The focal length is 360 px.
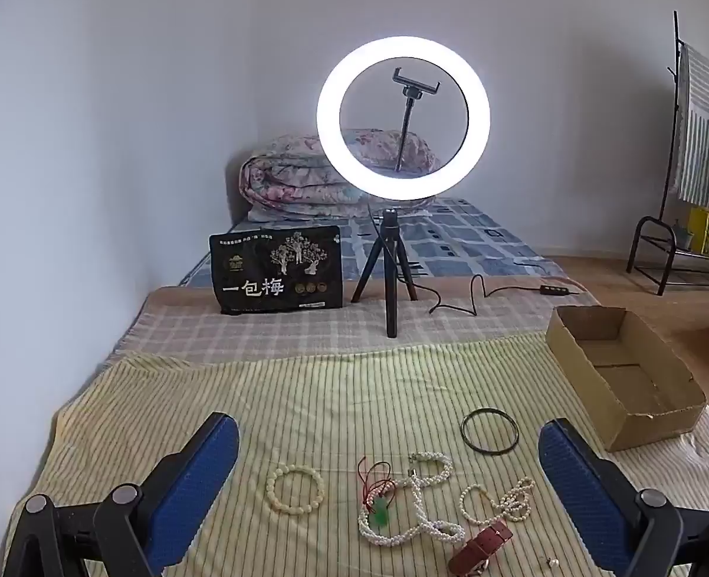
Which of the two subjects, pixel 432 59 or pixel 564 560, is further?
pixel 432 59

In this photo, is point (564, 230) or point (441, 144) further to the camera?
point (564, 230)

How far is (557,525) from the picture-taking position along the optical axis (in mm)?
252

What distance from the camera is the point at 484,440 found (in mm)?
364

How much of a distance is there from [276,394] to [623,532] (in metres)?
0.438

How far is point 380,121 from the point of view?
5.357ft

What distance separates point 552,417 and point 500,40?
184.5 centimetres

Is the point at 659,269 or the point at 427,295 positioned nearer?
the point at 427,295

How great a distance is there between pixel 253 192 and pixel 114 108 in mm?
737

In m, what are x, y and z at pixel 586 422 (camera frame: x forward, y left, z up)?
(0.369, -0.292, -0.167)

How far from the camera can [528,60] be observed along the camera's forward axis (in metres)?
1.468

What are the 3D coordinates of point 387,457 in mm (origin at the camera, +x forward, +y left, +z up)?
(352, -33, -177)

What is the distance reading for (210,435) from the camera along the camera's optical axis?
90 millimetres

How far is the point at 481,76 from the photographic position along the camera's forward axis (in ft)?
5.014

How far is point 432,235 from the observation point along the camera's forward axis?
44.79 inches

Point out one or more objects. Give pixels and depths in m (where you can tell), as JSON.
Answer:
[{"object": "cream beaded bracelet", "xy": [294, 490]}, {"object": "long white pearl necklace", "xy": [414, 509]}, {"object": "green pendant", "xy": [381, 512], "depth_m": 0.291}, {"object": "brown leather watch strap", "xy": [480, 540], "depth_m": 0.212}, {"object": "striped yellow bedspread", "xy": [296, 403], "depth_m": 0.432}, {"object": "smaller pearl strand", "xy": [496, 498]}]

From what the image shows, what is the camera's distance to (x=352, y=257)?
0.942m

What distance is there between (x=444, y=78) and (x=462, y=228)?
32.59 inches
